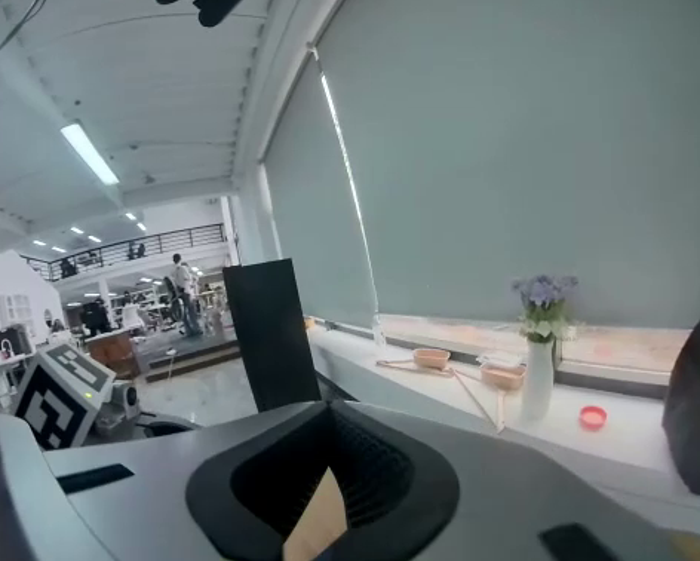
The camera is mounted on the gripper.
lens-to-point (300, 346) distance = 124.6 cm
lens-to-point (430, 143) distance = 79.2 cm
lens-to-point (448, 310) distance = 88.8 cm
